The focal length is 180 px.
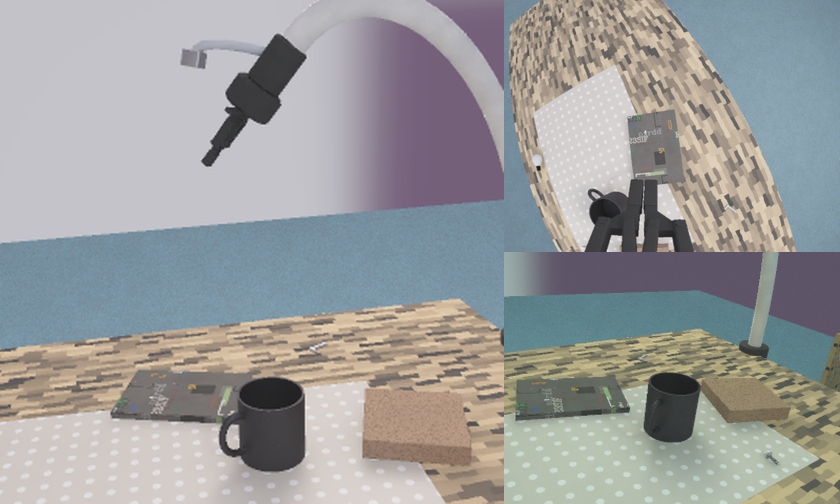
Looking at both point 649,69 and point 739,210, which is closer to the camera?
point 739,210

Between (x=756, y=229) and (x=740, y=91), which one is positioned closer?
(x=756, y=229)

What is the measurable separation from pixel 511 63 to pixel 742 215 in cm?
109.6

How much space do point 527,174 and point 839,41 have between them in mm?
3258

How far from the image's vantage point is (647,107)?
516mm

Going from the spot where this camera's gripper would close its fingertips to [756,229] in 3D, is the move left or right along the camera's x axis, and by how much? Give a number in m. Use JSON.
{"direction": "right", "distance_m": 0.277}

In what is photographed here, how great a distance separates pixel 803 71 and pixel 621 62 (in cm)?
181.7

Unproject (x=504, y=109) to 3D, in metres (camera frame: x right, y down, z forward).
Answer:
(-1.985, -0.210, 1.528)

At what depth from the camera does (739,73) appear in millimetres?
1489

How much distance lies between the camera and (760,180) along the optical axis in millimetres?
471

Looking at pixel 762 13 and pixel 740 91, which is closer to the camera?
pixel 740 91

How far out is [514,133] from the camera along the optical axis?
146.9 cm

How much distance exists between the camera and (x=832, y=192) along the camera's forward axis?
126.5 centimetres

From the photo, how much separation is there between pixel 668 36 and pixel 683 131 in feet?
1.037

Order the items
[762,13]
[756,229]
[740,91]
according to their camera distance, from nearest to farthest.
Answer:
[756,229] < [740,91] < [762,13]

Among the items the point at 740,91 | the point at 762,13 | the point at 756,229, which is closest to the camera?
the point at 756,229

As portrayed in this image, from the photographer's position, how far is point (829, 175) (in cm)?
129.8

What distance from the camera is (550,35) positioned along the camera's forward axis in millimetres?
588

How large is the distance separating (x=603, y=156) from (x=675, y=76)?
1.040 ft

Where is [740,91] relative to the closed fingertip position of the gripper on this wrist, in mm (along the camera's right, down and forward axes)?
(607, -333, 1334)

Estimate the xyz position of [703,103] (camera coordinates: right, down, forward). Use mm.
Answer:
(91, -62, 513)

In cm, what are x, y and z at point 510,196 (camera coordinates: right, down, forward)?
(-176.2, 79.6, 134.8)

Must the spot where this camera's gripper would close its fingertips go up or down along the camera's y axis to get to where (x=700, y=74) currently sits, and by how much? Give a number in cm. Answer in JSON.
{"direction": "up", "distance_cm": 19.6}

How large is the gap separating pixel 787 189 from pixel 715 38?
4.912 feet

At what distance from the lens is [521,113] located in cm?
53.2

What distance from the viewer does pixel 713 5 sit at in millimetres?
1635

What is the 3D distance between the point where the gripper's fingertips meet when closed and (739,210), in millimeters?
440
